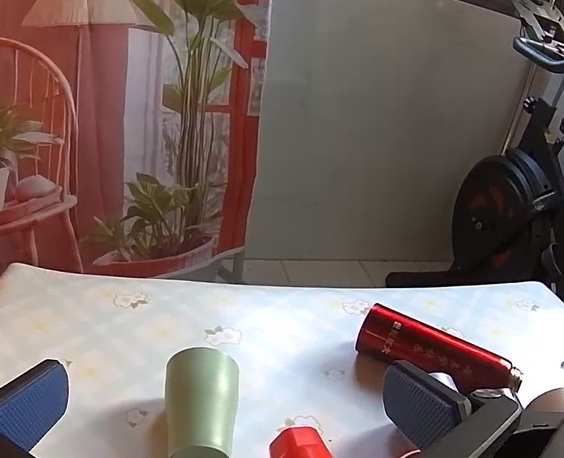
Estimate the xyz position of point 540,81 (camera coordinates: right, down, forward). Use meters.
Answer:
(0.911, -0.514, 1.489)

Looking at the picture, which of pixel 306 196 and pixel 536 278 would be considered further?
pixel 306 196

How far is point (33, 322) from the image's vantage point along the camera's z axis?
517mm

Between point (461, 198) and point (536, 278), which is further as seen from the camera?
point (461, 198)

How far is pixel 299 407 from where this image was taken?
1.558 ft

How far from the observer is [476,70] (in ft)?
4.949

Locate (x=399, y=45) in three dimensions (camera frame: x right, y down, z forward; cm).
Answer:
(37.4, -57.0, 142.9)

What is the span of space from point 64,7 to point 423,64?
1.117m

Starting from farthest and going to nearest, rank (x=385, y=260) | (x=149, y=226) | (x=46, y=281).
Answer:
(x=385, y=260)
(x=149, y=226)
(x=46, y=281)

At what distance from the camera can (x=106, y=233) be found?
1017mm

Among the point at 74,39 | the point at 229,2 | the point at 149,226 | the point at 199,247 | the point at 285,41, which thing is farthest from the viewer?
the point at 285,41

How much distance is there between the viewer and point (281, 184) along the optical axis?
1.573 m

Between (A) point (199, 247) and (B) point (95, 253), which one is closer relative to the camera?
(B) point (95, 253)

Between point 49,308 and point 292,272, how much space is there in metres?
1.141

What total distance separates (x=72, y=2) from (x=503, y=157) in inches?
48.74

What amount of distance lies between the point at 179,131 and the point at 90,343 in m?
0.638

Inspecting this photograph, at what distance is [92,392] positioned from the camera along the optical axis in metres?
0.440

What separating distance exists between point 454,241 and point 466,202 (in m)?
0.143

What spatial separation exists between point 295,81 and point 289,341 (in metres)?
1.032

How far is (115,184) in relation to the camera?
0.985m

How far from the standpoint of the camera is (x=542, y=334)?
2.109ft

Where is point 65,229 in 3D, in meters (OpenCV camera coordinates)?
(-0.439, -0.002, 0.932)

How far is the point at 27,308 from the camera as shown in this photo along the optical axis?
0.541m
